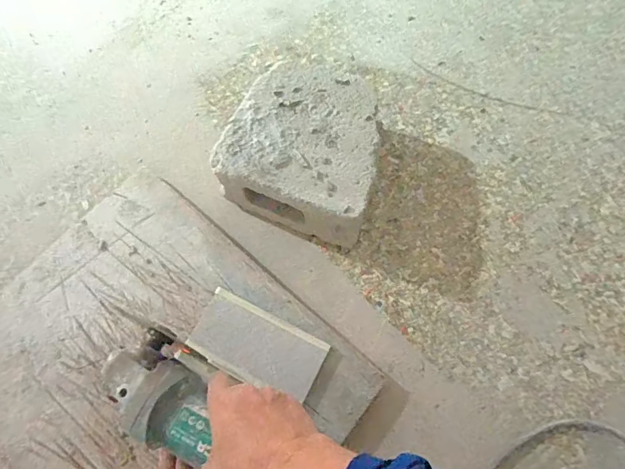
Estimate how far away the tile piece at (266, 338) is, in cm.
48.2
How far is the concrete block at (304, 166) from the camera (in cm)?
54.9
